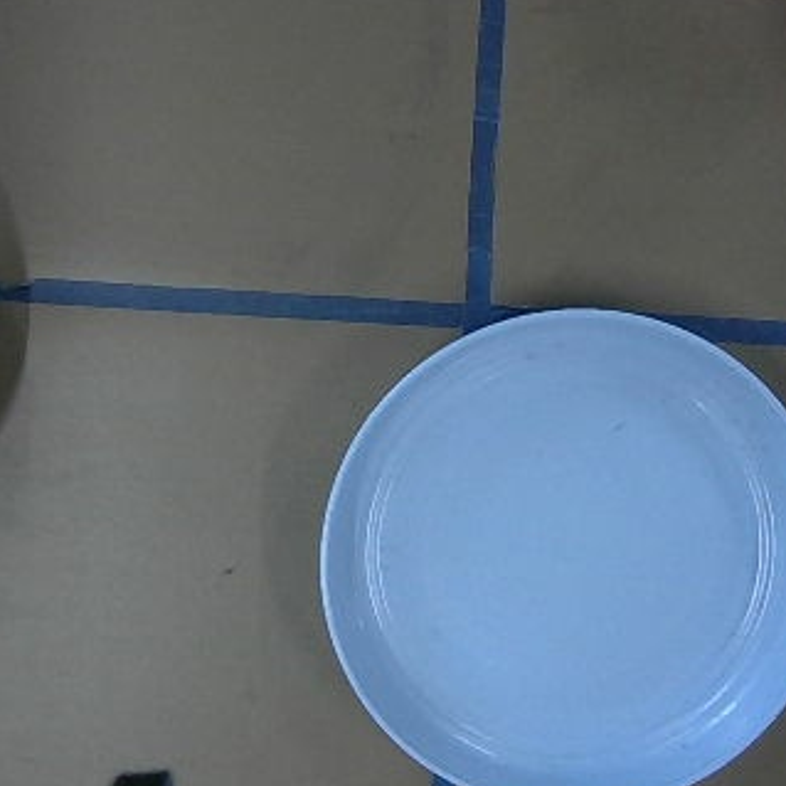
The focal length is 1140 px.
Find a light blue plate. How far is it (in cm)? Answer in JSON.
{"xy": [580, 545], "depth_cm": 46.7}
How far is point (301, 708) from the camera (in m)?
0.476
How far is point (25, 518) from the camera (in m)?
0.464
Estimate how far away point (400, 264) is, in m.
0.457
